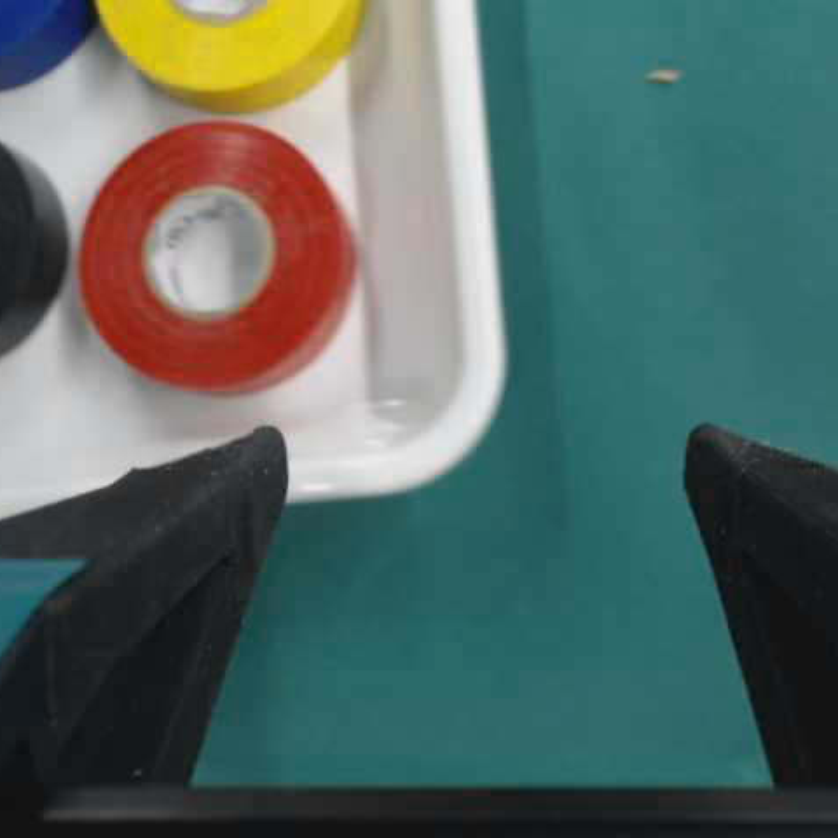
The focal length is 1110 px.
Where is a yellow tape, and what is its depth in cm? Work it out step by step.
Position in the image: (255, 60)
Endpoints: (128, 55), (341, 55)
Apparent size = 341 - 128 = 213 px
Actual size ≈ 5.9 cm
Distance from the camera = focal length · actual size / apparent size = 1110 · 5.9 / 213 = 30.7 cm
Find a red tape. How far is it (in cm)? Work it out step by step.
Position in the image: (243, 350)
Endpoints: (88, 224), (349, 289)
Apparent size = √((349 - 88)² + (289 - 224)²) = 269 px
Actual size ≈ 7.4 cm
Distance from the camera = focal length · actual size / apparent size = 1110 · 7.4 / 269 = 30.5 cm
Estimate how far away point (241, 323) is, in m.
0.30
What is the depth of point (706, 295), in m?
0.30
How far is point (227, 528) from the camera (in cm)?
14.2
